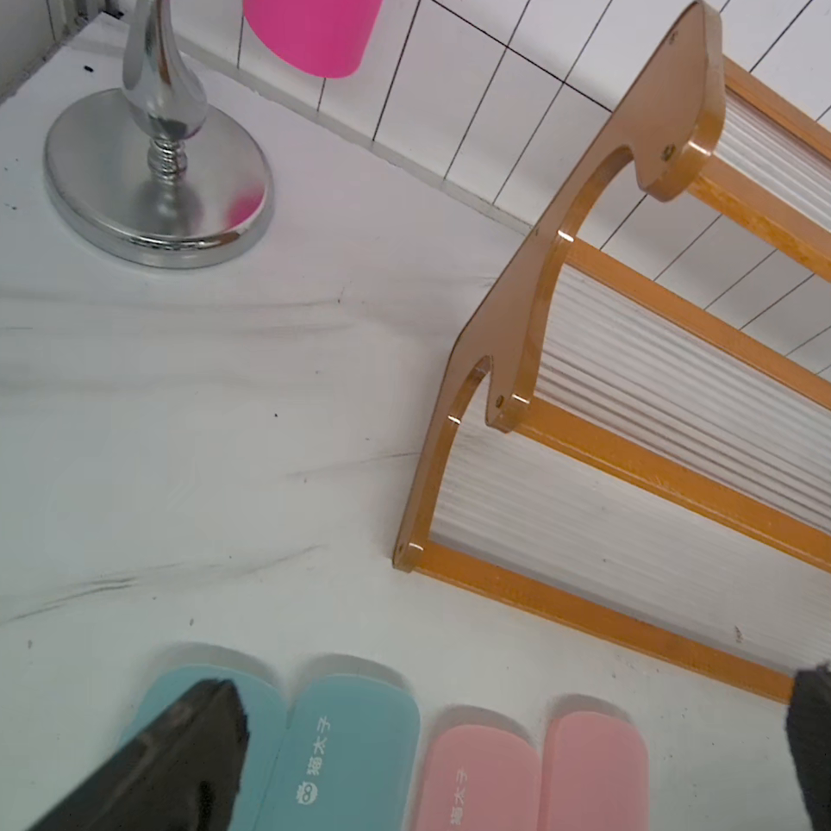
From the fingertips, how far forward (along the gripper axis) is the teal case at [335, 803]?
approx. 4.5 in
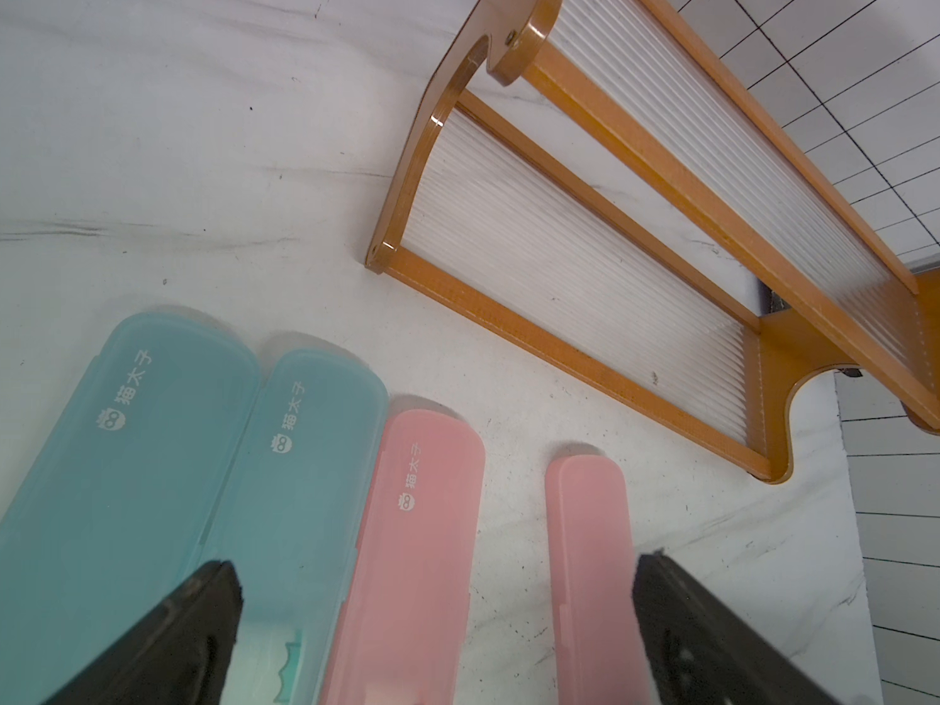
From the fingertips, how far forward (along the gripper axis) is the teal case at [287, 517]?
approx. 3.8 in
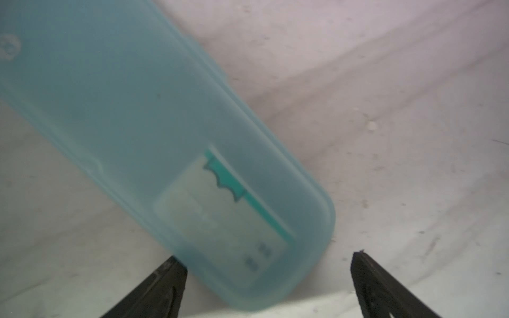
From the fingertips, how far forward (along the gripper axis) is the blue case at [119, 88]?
approx. 1.3 in
